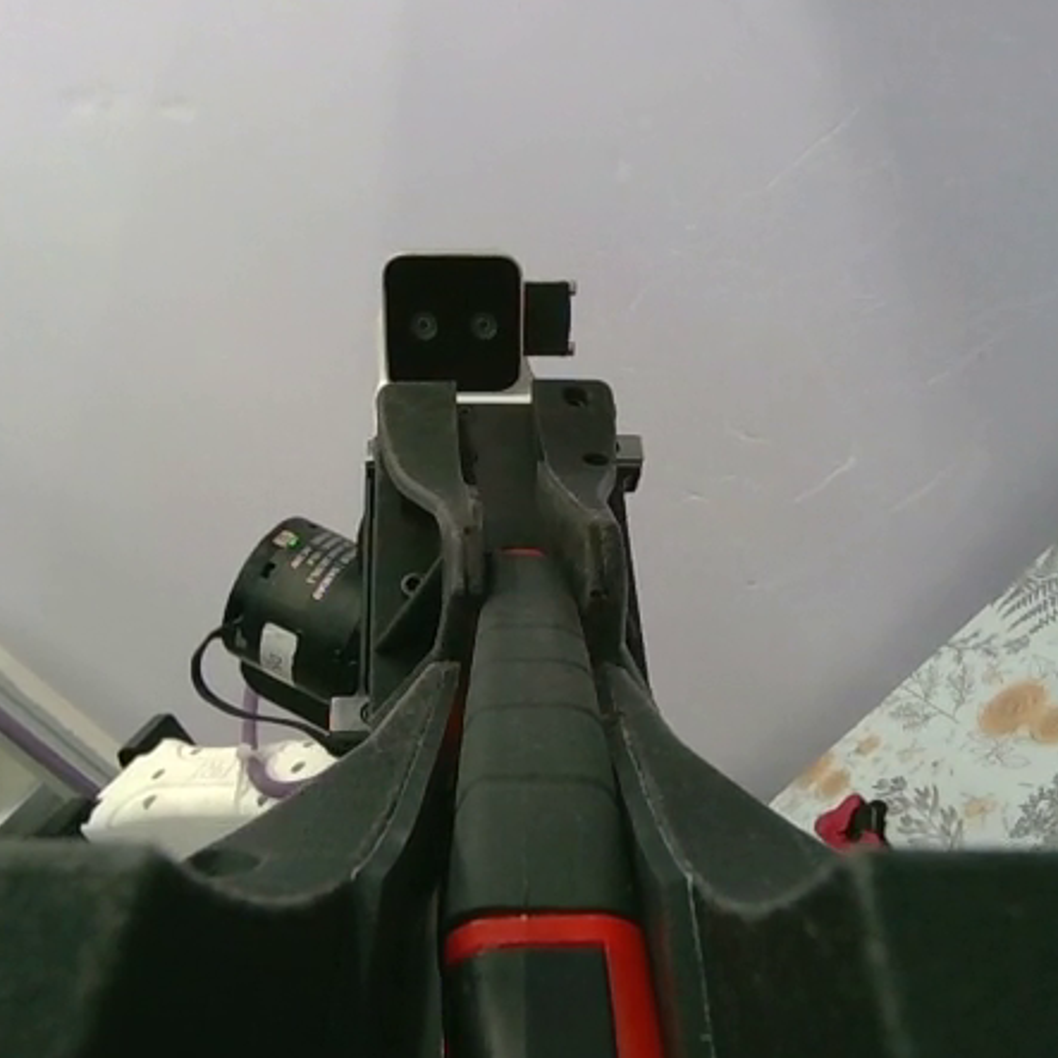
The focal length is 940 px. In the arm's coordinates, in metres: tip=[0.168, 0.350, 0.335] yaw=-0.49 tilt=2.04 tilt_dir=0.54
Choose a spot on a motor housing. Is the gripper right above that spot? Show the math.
Motor housing: at (309, 600)
Where the gripper would land: below the image
Gap right in the image ≈ -0.068 m
Gap up in the image ≈ 0.161 m
Image right, in the arm's axes = (cos(yaw), sin(yaw)) = (cos(-0.49), sin(-0.49)) = (0.882, -0.471)
Image up, in the arm's axes = (-sin(yaw), cos(yaw)) = (0.471, 0.882)
Move = gap right × image right + gap up × image up = -0.068 × (0.882, -0.471) + 0.161 × (0.471, 0.882) = (0.016, 0.174) m
Target = tip + move = (0.168, 0.350) + (0.016, 0.174) = (0.184, 0.524) m
Distance to move = √(0.016² + 0.174²) = 0.175 m
Lined up (within 0.02 m)? 0.175 ≥ 0.02, so no
